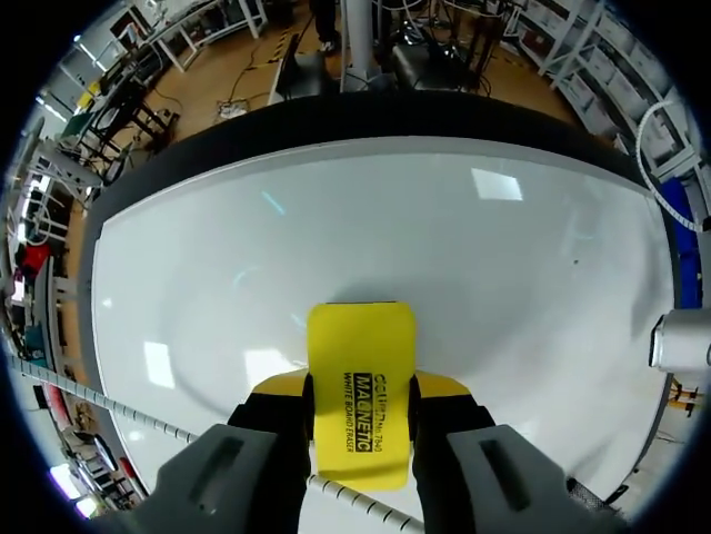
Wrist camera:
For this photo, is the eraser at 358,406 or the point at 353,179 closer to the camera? eraser at 358,406
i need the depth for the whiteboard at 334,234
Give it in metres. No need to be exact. 0.14
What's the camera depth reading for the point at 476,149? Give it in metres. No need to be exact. 0.14
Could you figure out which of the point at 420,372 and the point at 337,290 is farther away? point at 337,290
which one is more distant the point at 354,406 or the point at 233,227 point at 233,227
